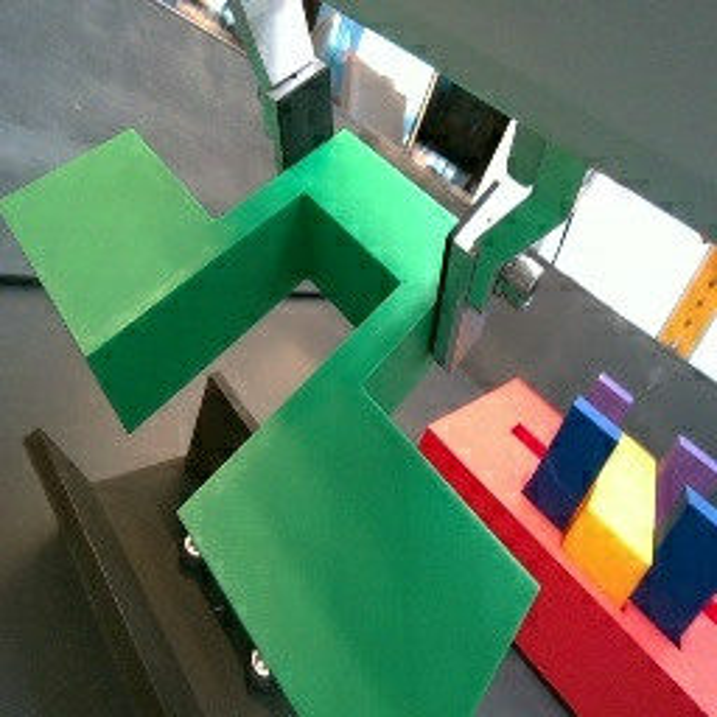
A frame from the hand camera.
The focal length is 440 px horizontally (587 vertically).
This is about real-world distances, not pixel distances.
The estimated distance from the spot at pixel (68, 261) to the spot at pixel (60, 614) is 10.8 centimeters.
The estimated distance from the spot at pixel (345, 379) to the spot at pixel (659, 239) is 64.9 centimeters.
The estimated distance from the spot at pixel (169, 343) to the spot at pixel (387, 553) is 7.4 centimeters.
From the viewpoint of this photo, the spot at pixel (68, 261) is 11.7 centimeters away.
The spot at pixel (60, 614) appears at a camera distance of 16.3 centimeters.
The estimated depth of the spot at pixel (169, 343) from the camera is 12.0 centimeters.
The distance from the camera to the spot at pixel (415, 620) comes out to 7.9 centimeters.
